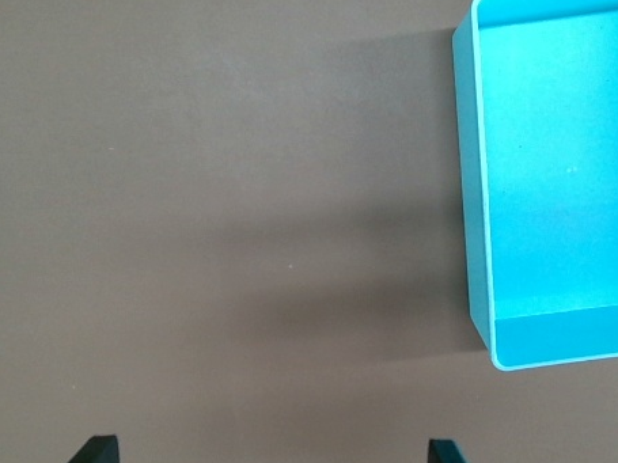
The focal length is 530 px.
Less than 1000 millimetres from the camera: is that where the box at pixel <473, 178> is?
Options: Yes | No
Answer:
Yes
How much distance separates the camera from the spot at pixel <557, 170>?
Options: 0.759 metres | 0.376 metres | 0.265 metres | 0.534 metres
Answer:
0.534 metres
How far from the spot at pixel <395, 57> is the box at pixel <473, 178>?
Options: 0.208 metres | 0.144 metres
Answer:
0.144 metres
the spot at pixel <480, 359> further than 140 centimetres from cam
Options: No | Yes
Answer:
No
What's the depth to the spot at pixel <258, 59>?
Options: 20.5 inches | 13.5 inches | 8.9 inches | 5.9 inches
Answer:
20.5 inches
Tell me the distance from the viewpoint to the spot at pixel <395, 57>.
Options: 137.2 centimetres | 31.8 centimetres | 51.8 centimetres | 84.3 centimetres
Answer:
51.8 centimetres
